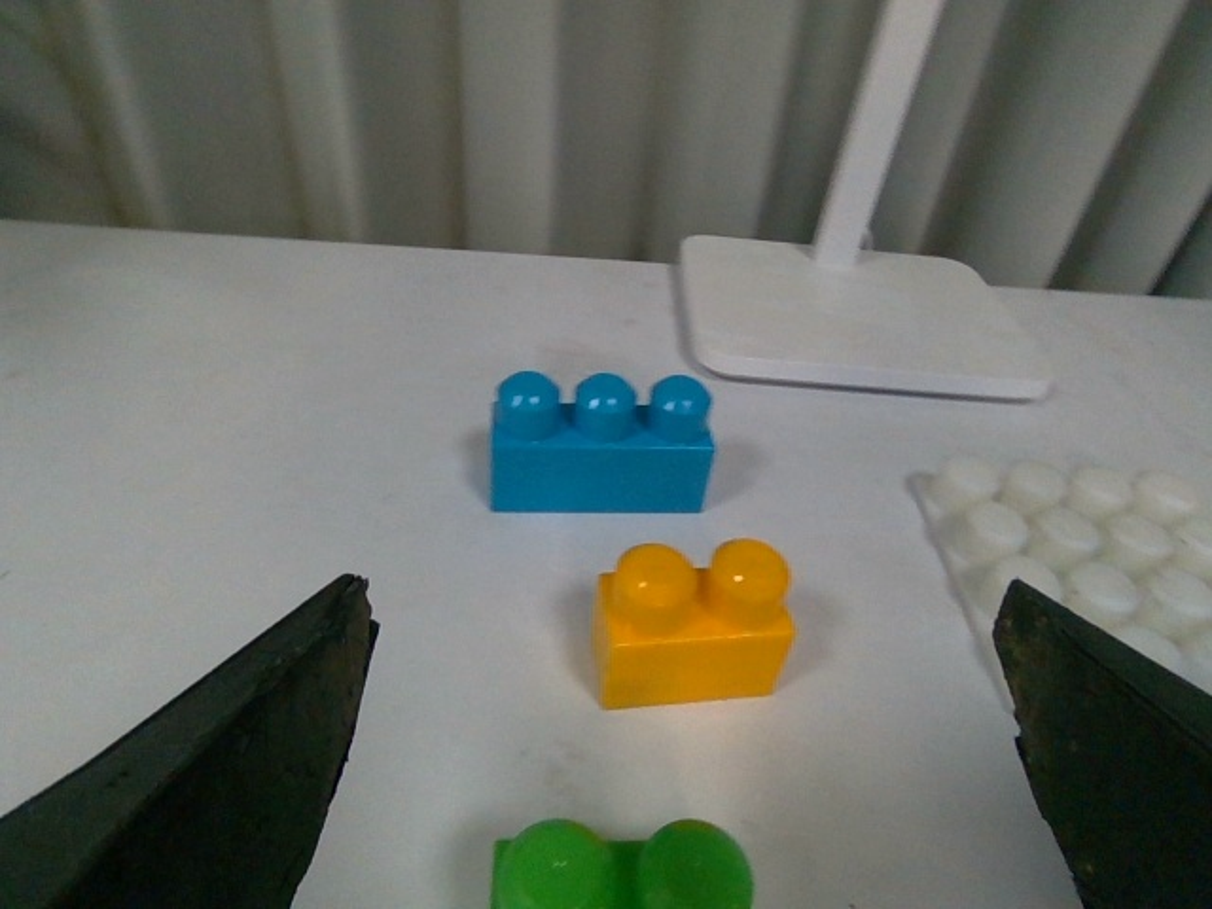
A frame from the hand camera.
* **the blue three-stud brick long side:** 9.4cm
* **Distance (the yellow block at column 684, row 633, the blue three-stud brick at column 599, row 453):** 10.0cm
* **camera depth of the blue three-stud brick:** 32.0cm
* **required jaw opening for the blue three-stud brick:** 6.3cm
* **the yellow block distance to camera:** 24.6cm
